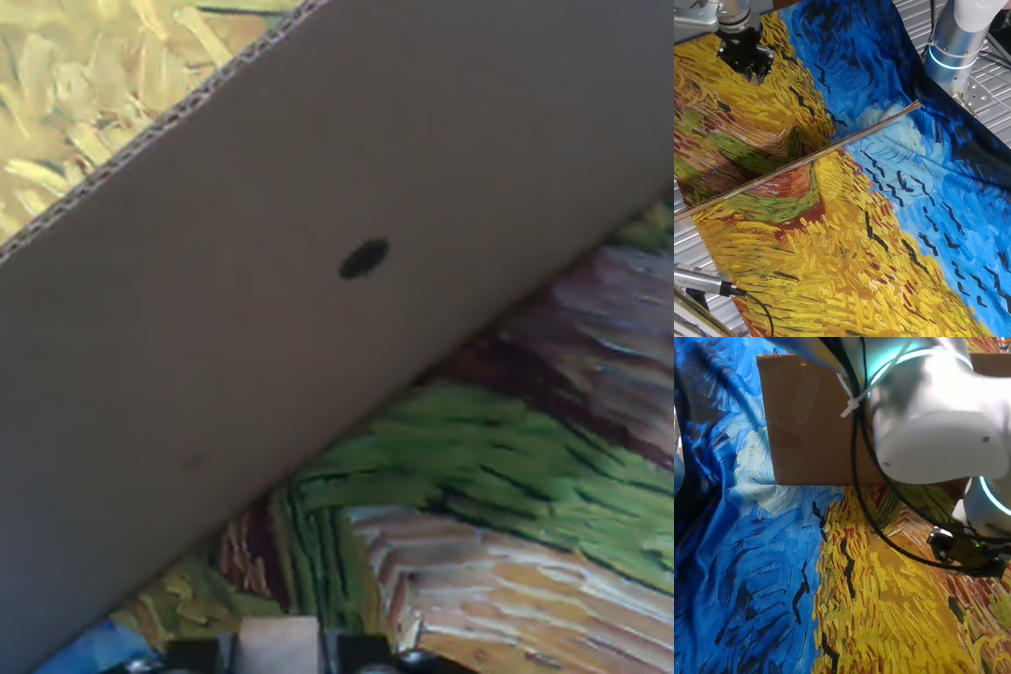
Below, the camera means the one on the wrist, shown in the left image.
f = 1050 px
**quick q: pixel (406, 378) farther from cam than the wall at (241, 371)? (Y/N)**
Y

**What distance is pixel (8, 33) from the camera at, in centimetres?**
About 52.6 centimetres

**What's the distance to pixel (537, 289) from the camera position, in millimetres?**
About 526 millimetres

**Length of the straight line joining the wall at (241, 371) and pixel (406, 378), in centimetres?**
About 13.2 centimetres

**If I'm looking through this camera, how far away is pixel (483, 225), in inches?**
About 17.2 inches

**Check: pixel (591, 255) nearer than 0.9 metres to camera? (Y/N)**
Y

